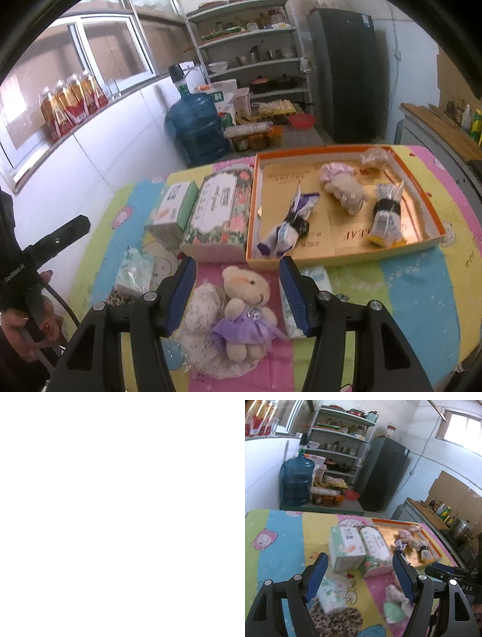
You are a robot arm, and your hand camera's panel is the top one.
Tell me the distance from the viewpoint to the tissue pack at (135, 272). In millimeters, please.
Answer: Approx. 237 mm
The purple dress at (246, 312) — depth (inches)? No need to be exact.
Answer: Approx. 6 in
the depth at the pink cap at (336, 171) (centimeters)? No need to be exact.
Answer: Approx. 26 cm
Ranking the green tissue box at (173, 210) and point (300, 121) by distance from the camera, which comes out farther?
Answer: Point (300, 121)
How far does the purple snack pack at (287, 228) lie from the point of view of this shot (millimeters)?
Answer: Approx. 225 mm
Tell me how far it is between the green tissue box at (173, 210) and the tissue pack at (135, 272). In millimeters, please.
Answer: Approx. 113 mm
